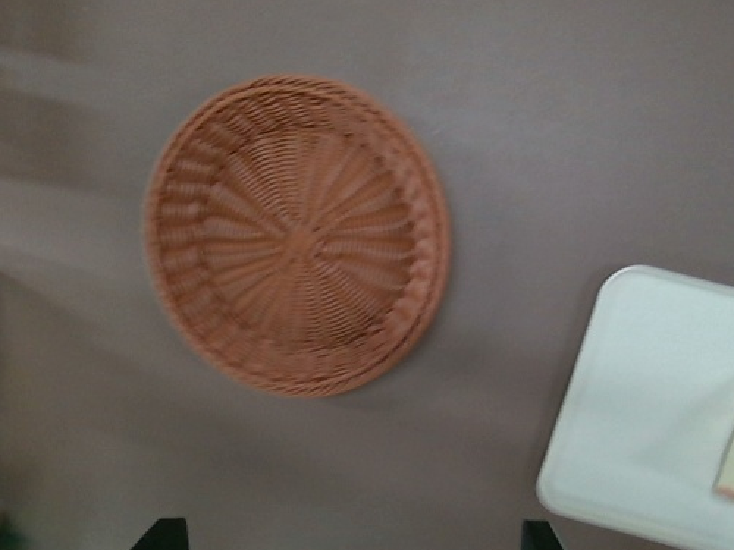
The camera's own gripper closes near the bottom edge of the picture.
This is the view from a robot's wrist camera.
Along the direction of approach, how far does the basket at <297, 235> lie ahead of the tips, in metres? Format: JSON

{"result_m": 0.421}

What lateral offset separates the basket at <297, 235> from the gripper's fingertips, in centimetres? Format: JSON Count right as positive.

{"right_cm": -8.9}

